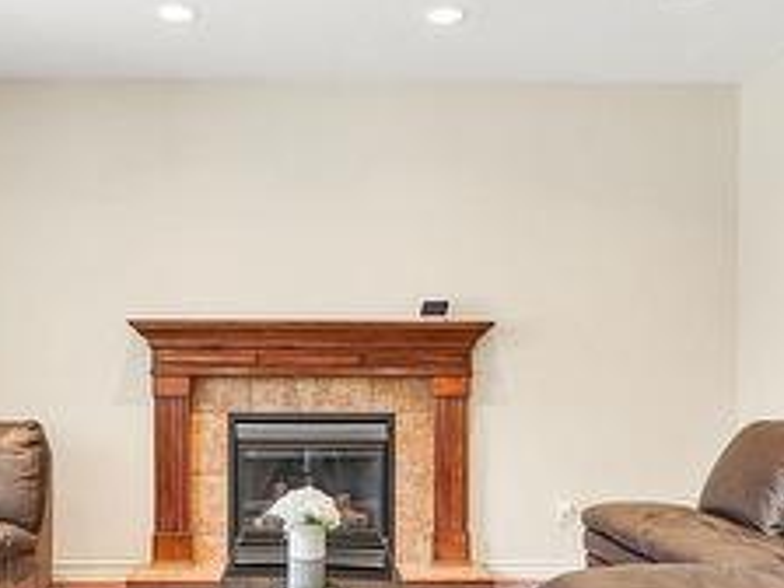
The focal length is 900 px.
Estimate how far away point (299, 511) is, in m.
2.70
